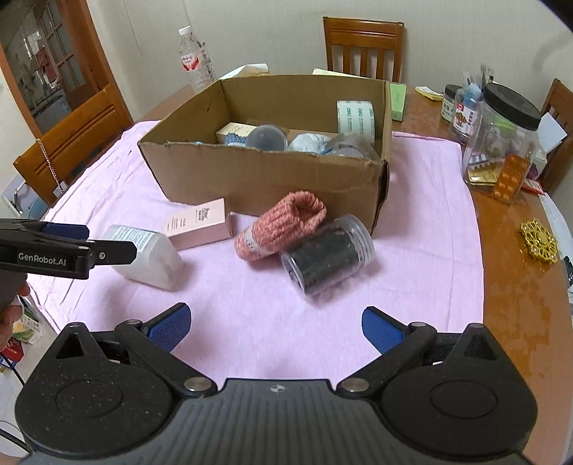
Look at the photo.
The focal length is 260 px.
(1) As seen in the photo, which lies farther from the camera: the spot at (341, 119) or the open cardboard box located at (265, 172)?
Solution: the spot at (341, 119)
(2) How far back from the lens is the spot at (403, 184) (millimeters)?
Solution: ~328 mm
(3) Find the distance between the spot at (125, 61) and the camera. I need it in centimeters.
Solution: ~147.6 cm
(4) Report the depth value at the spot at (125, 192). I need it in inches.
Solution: ~16.3 in
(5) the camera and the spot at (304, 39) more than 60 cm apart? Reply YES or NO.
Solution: YES
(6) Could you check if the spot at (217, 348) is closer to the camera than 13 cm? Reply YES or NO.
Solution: NO
